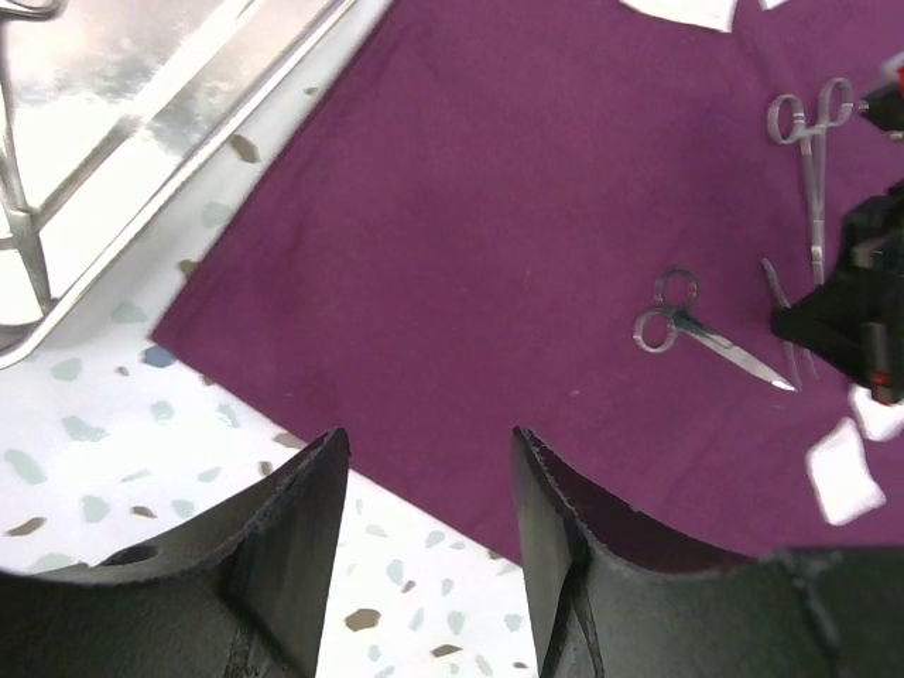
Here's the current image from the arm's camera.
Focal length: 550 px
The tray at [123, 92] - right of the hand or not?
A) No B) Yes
A

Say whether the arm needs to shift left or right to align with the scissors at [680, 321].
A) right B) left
A

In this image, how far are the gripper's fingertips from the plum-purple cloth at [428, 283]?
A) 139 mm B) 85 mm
A

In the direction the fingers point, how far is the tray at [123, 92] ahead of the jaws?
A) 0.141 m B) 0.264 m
A

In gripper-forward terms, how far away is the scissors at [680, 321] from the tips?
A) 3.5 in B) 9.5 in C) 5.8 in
C

